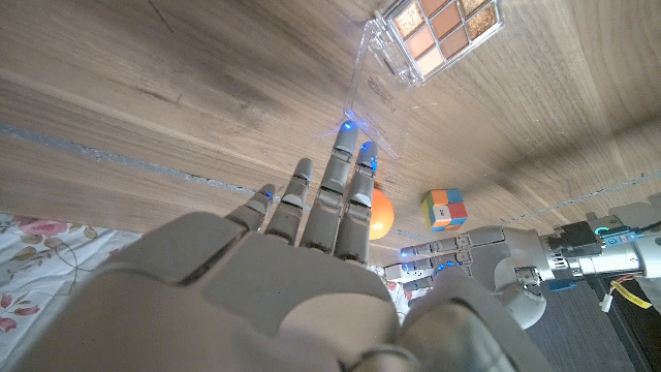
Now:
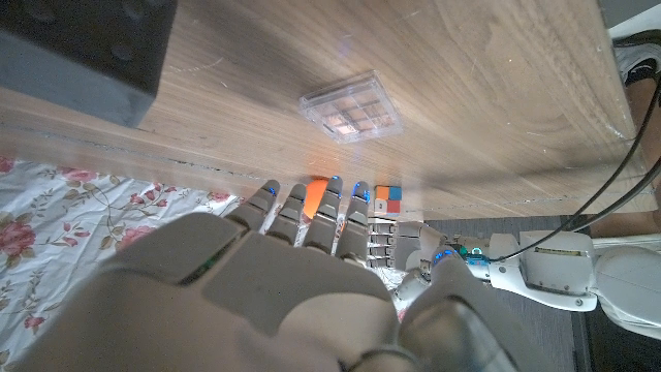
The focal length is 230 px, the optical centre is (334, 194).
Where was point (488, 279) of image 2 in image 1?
[635, 264]
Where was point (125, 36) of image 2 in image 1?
out of view
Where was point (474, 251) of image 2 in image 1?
[602, 231]
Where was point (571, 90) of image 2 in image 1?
out of view
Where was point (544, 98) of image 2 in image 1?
out of view
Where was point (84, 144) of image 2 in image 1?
[65, 150]
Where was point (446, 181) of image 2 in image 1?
[520, 164]
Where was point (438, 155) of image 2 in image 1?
[537, 102]
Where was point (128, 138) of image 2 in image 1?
[134, 125]
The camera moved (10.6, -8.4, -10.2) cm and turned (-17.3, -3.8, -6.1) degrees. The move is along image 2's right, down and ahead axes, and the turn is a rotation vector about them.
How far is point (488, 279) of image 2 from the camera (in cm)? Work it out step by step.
Same point in image 1: (635, 264)
Lens distortion: small
With the camera's turn undone = (635, 264) rotated by (17.3, 3.8, 6.1) degrees = (651, 228)
Parallax in x = 651 − 488 = 163 px
Pixels from centre = 651 − 334 = 317 px
Depth = (focal length × move right − pixels from centre × move ahead) ÷ parallax = (230 × 10.6 − 317 × (-10.2)) ÷ 163 = (2438 − (-3233.4)) ÷ 163 = 5671.4 ÷ 163 = 34.8 cm
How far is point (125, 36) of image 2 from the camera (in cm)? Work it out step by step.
Same point in image 1: out of view, so can't triangulate
Depth by eye ≈ 10.7 cm
